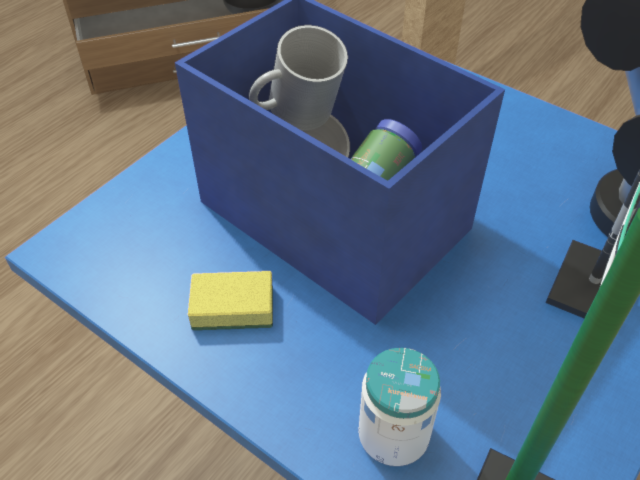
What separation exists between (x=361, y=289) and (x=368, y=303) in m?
0.02

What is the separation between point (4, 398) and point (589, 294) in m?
1.42

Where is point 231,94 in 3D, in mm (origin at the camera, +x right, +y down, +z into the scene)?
(-93, -153, 733)

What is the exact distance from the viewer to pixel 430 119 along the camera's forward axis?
829mm

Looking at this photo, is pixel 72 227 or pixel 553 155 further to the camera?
pixel 553 155

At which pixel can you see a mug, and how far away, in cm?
(297, 91), 79.4 cm

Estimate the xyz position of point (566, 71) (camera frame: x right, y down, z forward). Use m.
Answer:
(0.907, -0.620, 2.564)

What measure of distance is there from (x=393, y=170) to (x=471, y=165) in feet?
0.28

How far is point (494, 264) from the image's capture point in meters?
0.86

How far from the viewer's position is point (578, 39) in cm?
270.2

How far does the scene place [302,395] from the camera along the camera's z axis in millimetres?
745

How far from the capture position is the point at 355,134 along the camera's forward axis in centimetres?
94.2

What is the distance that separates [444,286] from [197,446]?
972mm

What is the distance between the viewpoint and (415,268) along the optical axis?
0.81m

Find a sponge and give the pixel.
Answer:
(231, 300)

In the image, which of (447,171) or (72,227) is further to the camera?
(72,227)

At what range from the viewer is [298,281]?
84.7 centimetres

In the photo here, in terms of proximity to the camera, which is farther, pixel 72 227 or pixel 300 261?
pixel 72 227

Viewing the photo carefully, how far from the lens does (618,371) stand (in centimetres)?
76.3
